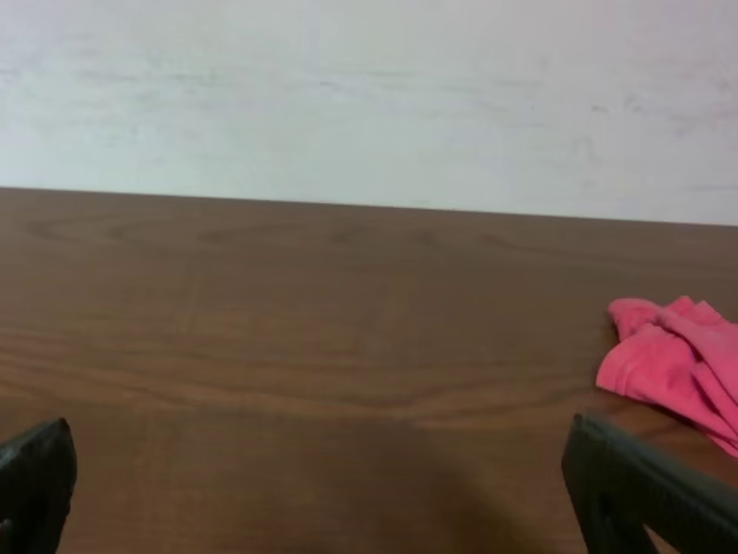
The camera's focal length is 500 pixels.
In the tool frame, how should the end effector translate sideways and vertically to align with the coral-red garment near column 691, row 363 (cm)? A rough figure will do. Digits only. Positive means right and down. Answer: 26, 12
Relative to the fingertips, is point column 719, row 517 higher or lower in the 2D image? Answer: lower
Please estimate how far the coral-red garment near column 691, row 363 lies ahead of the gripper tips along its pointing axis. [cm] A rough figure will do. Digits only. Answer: 21
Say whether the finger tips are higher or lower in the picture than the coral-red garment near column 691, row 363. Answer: lower
